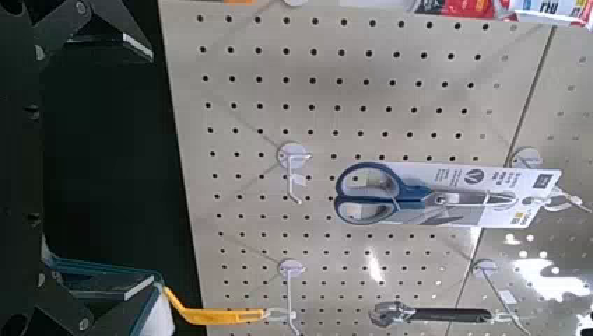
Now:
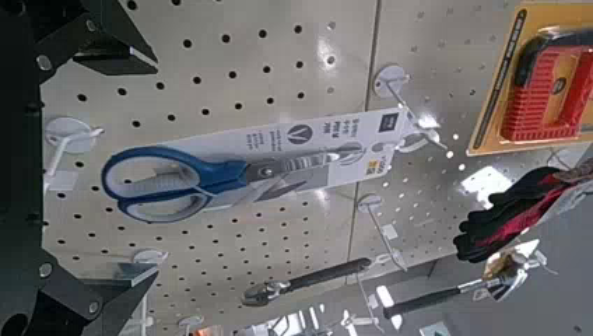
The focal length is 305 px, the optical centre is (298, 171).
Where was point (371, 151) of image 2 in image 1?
[521, 203]
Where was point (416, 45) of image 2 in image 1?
[552, 135]
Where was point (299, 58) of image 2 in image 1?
[459, 131]
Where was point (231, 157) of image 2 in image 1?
[420, 184]
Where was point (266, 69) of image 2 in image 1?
[433, 135]
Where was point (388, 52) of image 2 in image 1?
[528, 137]
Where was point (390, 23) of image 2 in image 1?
[534, 116]
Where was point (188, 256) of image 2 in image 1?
[318, 276]
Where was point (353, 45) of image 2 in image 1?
[501, 128]
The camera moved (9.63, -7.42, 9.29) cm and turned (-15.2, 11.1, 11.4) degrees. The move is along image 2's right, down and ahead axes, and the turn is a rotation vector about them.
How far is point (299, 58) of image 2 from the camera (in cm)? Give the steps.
Same point in image 1: (459, 131)
Lens distortion: small
Without the rotation = (459, 131) rotated by (15.2, -11.1, -11.4) degrees = (381, 24)
Parallax in x = 381 − 299 = 82 px
Pixels from centre = 381 − 298 = 83 px
Depth = (focal length × move right − pixels from centre × move ahead) ÷ parallax = (305 × 9.63 − 83 × 9.29) ÷ 82 = (2937.15 − 771.07) ÷ 82 = 2166.08 ÷ 82 = 26.4 cm
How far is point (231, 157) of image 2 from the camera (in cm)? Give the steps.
Same point in image 1: (420, 184)
Lens distortion: small
Without the rotation = (420, 184) rotated by (15.2, -11.1, -11.4) degrees = (351, 85)
Parallax in x = 351 − 231 = 120 px
Pixels from centre = 351 − 298 = 53 px
Depth = (focal length × move right − pixels from centre × move ahead) ÷ parallax = (305 × 9.63 − 53 × 9.29) ÷ 120 = (2937.15 − 492.37) ÷ 120 = 2444.78 ÷ 120 = 20.4 cm
